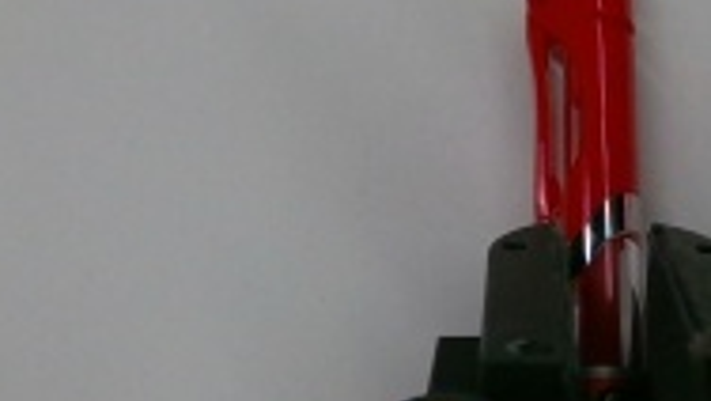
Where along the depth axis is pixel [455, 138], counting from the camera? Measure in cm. 12.6 centimeters
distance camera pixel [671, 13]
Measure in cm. 12.6 centimeters
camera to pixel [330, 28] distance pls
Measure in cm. 13.7 centimeters
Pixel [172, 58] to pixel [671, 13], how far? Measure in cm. 8.0 centimeters
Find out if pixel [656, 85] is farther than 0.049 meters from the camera yes
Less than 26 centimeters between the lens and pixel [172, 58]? yes
